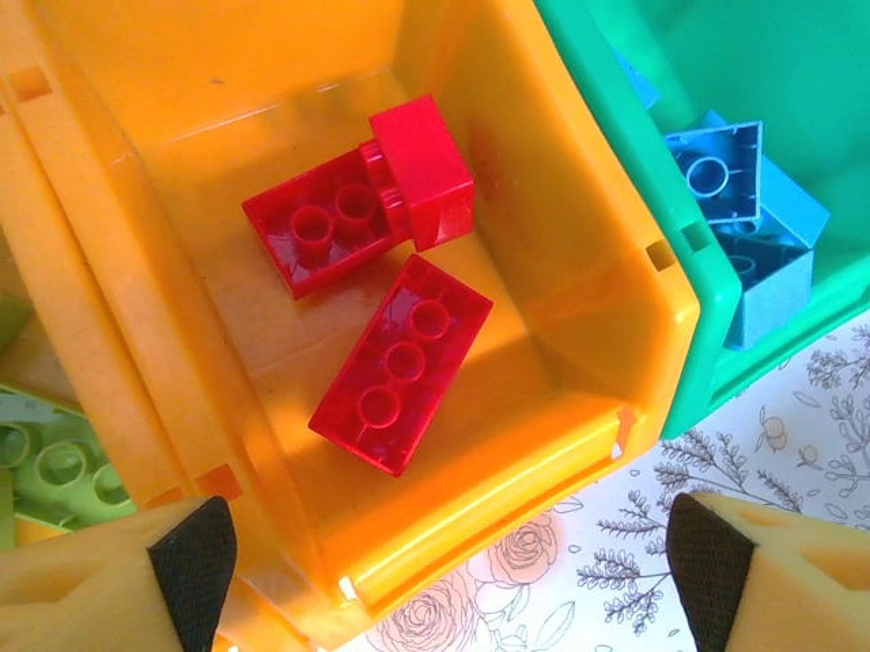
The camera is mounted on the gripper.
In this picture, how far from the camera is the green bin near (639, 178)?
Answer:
About 132 mm from the camera.
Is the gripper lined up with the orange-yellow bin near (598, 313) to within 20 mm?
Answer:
Nope
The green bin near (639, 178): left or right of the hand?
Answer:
It's right for the green bin near (639, 178).
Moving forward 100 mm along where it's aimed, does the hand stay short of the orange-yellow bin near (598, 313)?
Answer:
Nope
